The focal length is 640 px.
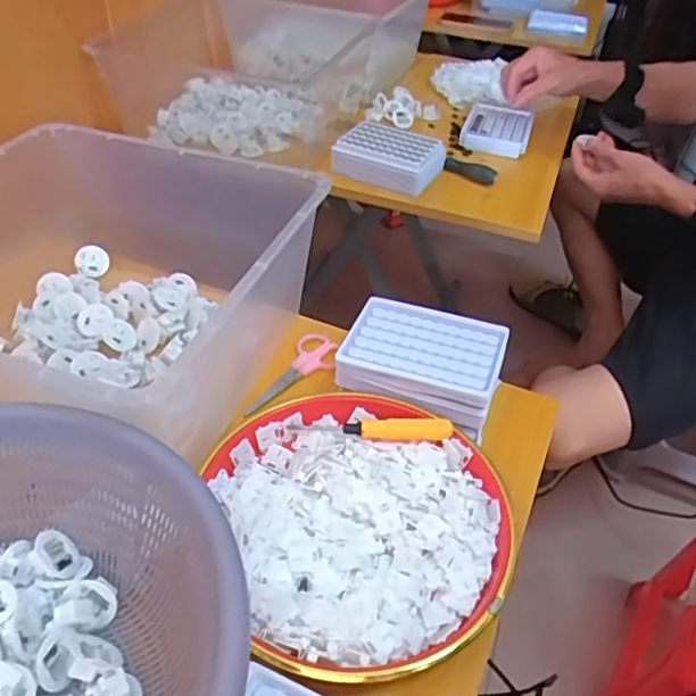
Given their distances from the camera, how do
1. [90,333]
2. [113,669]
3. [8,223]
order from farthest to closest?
[8,223] → [90,333] → [113,669]

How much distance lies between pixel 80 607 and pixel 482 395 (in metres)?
0.314

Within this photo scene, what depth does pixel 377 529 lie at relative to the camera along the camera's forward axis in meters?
0.436

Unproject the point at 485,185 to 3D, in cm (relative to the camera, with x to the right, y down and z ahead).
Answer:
(18.1, -21.4, 84.3)

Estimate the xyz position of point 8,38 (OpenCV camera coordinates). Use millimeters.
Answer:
(-365, -333, 686)

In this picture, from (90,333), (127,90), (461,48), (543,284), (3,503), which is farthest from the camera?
(543,284)

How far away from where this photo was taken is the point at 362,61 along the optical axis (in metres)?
0.944

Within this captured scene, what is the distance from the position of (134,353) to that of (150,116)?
0.453 metres

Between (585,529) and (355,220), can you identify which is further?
(355,220)

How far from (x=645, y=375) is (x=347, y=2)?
81.6 centimetres

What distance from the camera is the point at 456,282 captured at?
1437 mm

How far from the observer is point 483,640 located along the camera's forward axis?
1.252 feet

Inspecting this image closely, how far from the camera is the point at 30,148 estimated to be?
60.7 cm

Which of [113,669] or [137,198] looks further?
[137,198]

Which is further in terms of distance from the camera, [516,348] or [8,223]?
[516,348]

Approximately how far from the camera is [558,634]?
948 mm

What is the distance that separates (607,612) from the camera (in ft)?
3.108

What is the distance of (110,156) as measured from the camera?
23.87 inches

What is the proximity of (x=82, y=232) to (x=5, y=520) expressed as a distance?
0.348 m

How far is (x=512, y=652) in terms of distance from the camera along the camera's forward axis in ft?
3.102

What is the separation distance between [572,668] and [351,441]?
68.0 cm

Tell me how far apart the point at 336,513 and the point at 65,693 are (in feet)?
0.620

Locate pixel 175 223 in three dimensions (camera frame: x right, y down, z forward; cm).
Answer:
(-17.4, -12.6, 64.4)
